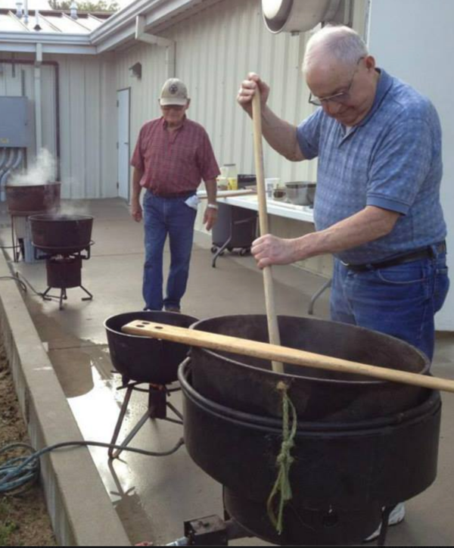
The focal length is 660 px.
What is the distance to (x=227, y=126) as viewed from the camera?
30.9 ft

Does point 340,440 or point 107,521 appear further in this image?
point 107,521

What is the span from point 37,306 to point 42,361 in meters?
2.19

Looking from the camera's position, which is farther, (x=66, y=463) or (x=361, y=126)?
(x=66, y=463)

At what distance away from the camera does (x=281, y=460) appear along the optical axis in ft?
5.35

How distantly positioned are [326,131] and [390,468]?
139 cm

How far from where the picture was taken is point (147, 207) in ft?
18.0

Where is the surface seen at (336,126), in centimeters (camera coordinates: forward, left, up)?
(251, -42, 56)

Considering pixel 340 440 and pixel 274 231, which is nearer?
pixel 340 440

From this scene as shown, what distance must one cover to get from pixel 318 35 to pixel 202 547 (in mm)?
1665

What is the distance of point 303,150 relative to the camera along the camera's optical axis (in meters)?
2.77

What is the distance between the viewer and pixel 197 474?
10.2ft

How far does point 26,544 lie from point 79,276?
349cm

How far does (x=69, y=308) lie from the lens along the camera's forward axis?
600cm

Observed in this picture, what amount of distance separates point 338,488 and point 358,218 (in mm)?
877

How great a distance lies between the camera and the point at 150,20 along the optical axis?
34.6 feet

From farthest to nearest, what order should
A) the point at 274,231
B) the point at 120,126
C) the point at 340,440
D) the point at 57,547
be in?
the point at 120,126 > the point at 274,231 > the point at 57,547 > the point at 340,440

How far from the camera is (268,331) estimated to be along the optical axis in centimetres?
230

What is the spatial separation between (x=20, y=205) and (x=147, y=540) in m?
5.22

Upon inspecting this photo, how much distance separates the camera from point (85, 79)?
14.8 m

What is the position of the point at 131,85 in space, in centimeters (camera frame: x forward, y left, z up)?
(1370, 200, 393)

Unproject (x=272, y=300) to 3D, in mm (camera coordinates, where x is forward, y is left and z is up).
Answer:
(2127, -149, -87)

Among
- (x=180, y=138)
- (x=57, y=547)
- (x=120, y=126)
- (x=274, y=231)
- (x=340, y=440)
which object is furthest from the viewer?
(x=120, y=126)
